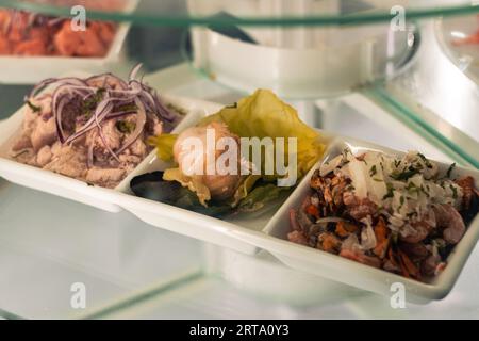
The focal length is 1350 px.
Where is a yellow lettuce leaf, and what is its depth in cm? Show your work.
Location: (271, 125)
Endpoints: (226, 107), (323, 150)
Span in the image = √((323 − 226)² + (150 − 107)²) = 106 px
Real span ≈ 5.5 cm
Depth = focal length × real span ÷ span in the image = 1350 × 5.5 ÷ 106 = 70.0 cm
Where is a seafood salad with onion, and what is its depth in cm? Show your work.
Location: (91, 127)
Endpoints: (16, 137), (182, 114)
Span in the image = √((182 − 16)² + (137 − 114)²) = 168 px
Real span ≈ 8.9 cm
Depth = focal length × real span ÷ span in the image = 1350 × 8.9 ÷ 168 = 71.5 cm
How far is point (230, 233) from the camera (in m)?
0.653
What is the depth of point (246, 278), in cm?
67.7
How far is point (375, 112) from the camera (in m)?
0.759
